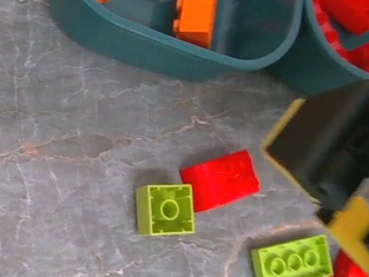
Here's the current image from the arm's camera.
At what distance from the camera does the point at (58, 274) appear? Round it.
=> 27 centimetres
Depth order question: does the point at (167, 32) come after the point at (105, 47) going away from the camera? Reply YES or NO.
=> YES
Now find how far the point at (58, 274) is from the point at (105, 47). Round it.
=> 15 centimetres
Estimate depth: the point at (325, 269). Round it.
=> 36 centimetres
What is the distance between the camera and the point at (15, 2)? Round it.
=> 30 centimetres
